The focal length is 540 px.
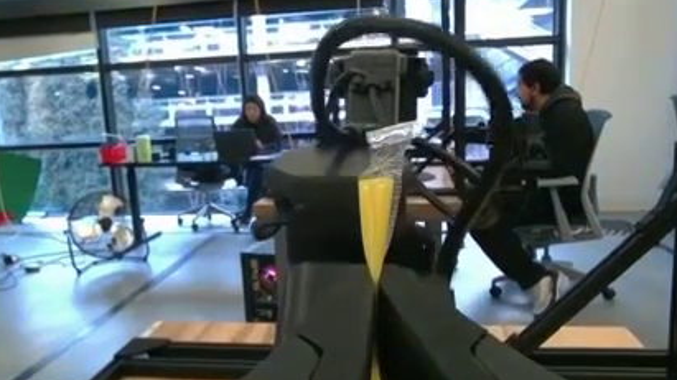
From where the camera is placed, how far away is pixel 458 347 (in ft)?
0.230

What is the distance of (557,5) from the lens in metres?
4.328

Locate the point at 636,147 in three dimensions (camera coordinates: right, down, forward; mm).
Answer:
(2282, -326, 4120)

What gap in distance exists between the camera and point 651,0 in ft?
13.117

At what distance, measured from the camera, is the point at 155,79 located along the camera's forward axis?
4.693m

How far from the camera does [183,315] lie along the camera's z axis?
2.967 meters

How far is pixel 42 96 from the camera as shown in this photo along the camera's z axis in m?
4.781

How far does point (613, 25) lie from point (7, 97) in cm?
519.2

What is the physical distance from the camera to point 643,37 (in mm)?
4037

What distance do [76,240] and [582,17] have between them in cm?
423.3

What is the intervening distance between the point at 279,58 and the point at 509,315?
286.8 centimetres

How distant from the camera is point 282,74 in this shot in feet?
15.027

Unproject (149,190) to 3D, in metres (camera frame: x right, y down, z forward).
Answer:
(-1.685, 0.001, 4.705)

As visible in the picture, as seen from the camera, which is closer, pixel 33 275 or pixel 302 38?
pixel 33 275

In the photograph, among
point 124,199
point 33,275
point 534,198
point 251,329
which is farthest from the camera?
point 124,199

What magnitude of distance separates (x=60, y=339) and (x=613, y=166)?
3983 millimetres

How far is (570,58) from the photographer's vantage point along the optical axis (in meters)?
4.156

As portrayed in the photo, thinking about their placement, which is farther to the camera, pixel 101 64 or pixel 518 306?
pixel 101 64

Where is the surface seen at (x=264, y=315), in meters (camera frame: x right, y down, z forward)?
(-0.362, 0.610, 2.580)

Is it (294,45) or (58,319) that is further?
(294,45)

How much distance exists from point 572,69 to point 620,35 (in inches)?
16.11

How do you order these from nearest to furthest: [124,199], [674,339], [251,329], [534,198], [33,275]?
1. [674,339]
2. [251,329]
3. [534,198]
4. [33,275]
5. [124,199]

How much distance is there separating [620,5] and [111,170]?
4.222 meters
